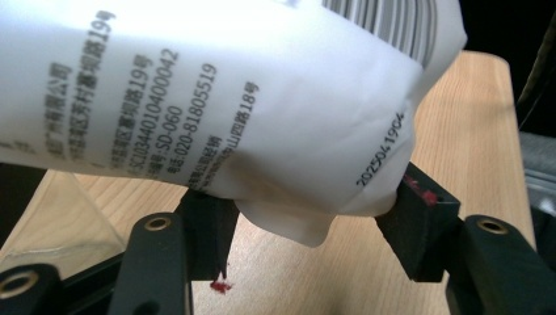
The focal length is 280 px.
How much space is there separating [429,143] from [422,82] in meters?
0.158

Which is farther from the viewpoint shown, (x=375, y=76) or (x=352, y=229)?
(x=352, y=229)

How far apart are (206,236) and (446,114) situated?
0.743ft

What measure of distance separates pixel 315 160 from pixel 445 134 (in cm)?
18.8

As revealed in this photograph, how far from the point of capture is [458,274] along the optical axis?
0.064 m

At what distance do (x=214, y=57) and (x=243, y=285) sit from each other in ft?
0.369

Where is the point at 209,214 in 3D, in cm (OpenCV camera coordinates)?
(-1.6, 1.4, 6.8)

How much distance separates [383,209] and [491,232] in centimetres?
2.4

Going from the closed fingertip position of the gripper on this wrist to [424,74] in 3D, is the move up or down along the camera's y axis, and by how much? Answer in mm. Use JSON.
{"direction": "up", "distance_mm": 25}

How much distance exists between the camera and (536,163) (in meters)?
0.962

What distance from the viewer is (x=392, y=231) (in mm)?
79

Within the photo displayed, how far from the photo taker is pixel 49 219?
16.4cm

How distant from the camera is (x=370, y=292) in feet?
0.415

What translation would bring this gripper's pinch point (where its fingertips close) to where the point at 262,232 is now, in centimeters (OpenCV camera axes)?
(-1.8, 3.4, 4.0)

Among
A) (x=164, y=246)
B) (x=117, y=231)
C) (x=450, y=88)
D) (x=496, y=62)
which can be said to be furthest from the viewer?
(x=496, y=62)

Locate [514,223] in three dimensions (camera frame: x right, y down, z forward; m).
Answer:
(0.126, 0.035, 0.149)

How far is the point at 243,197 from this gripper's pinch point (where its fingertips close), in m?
0.044

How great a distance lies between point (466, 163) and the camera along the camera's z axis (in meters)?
0.185

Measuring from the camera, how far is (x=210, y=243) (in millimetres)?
69

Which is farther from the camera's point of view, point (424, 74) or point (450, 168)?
point (450, 168)

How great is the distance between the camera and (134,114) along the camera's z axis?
0.049m

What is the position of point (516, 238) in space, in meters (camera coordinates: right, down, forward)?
(0.050, 0.017, 0.059)

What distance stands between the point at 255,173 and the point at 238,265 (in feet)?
0.302

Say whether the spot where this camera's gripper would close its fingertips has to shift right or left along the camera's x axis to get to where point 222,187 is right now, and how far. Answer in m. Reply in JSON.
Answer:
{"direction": "left", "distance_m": 0.024}

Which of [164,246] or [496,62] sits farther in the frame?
[496,62]

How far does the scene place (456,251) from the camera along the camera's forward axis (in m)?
0.065

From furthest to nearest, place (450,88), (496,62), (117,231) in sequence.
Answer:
(496,62)
(450,88)
(117,231)
